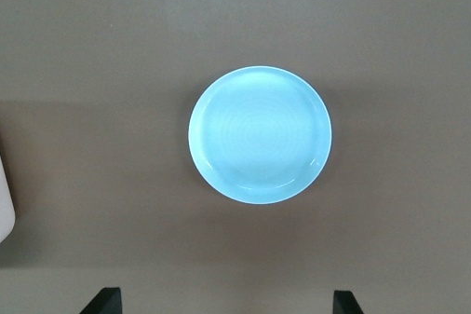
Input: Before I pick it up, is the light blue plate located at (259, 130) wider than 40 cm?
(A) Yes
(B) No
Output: B
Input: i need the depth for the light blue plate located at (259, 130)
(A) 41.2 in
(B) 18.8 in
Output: B
